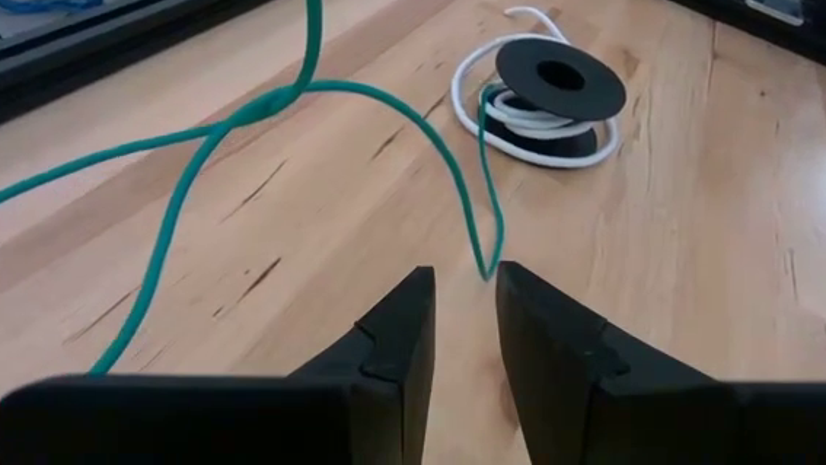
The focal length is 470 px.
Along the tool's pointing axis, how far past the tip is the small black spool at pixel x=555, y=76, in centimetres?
15.6
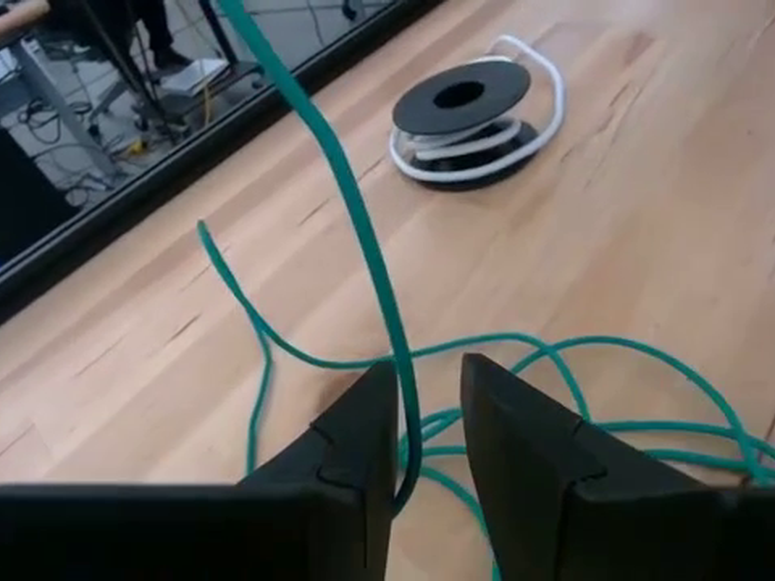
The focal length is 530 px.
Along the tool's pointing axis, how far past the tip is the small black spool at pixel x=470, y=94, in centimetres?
18.4
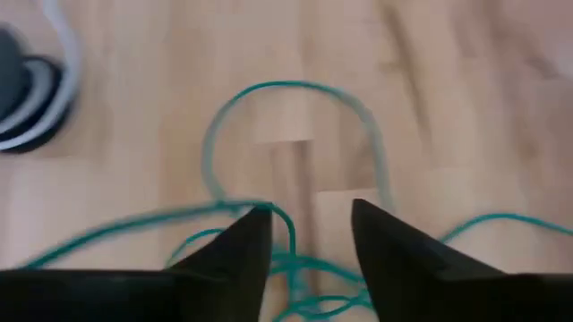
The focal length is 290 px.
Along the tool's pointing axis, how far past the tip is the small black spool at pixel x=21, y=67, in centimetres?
6.0
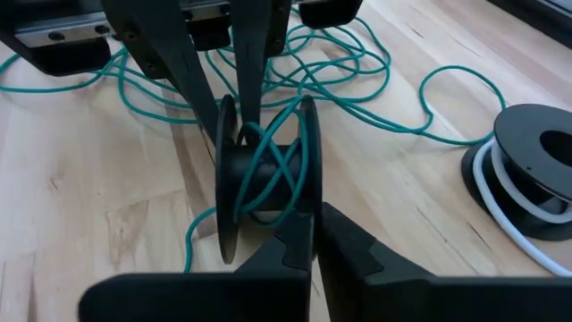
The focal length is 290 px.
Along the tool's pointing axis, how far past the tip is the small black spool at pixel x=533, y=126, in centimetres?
5.1
